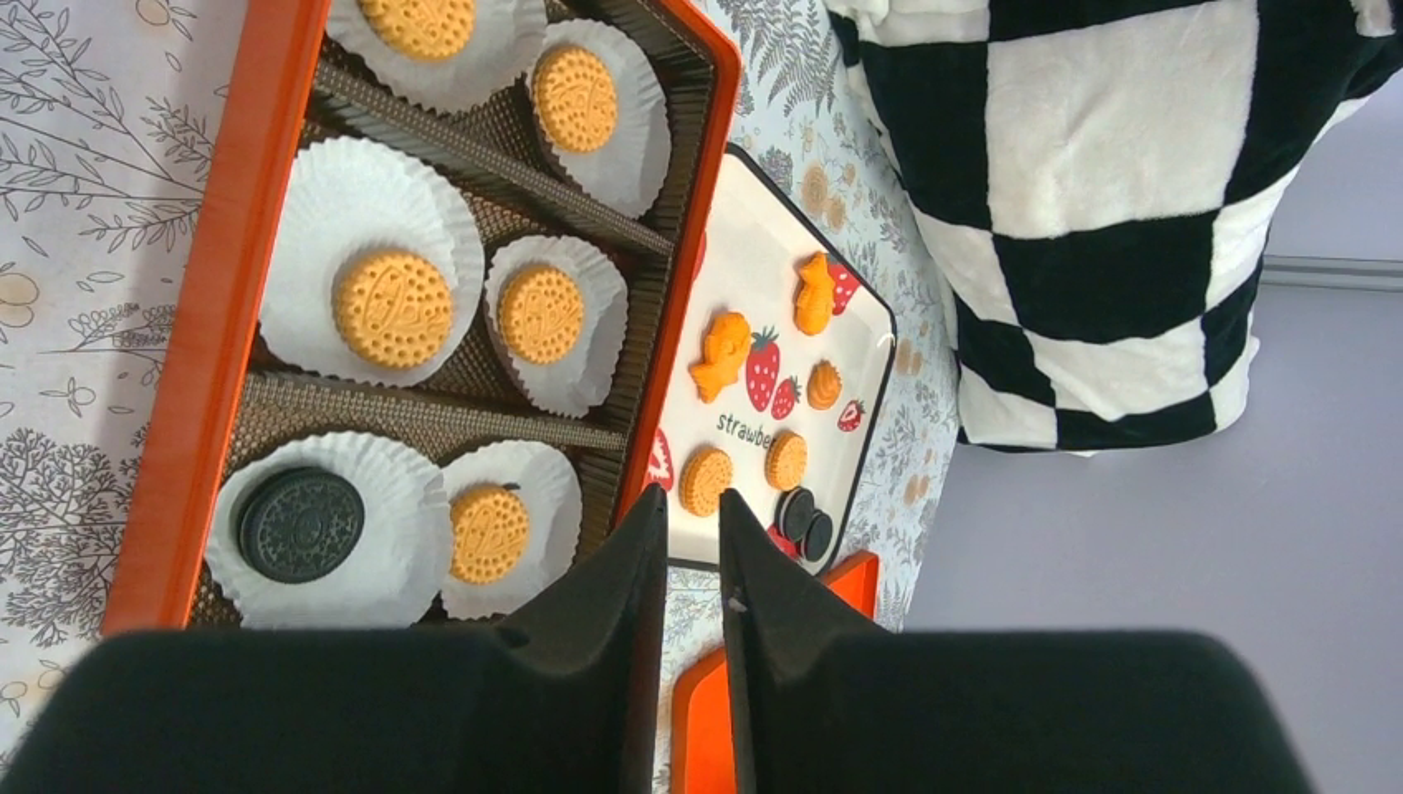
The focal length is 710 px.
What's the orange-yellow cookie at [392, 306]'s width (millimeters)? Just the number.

47

